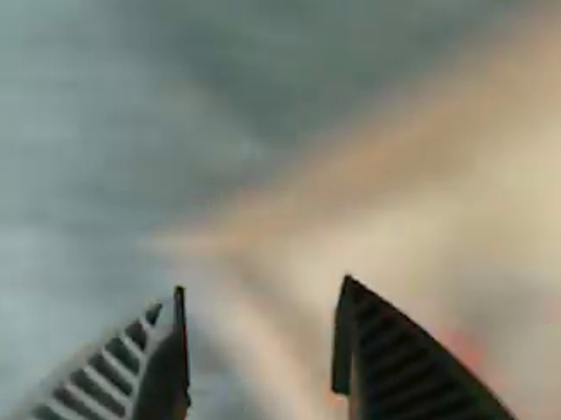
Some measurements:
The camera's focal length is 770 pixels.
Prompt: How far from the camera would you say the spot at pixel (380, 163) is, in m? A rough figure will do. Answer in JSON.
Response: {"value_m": 0.15}

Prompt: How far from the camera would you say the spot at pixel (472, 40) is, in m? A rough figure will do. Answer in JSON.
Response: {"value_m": 0.15}

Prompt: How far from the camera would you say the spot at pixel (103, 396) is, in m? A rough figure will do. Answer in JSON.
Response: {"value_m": 0.10}

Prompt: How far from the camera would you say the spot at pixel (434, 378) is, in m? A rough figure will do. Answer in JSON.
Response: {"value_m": 0.10}

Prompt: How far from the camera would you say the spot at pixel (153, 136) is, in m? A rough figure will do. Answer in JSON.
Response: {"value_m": 0.15}

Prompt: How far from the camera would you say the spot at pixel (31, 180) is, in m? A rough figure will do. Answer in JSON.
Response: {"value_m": 0.15}

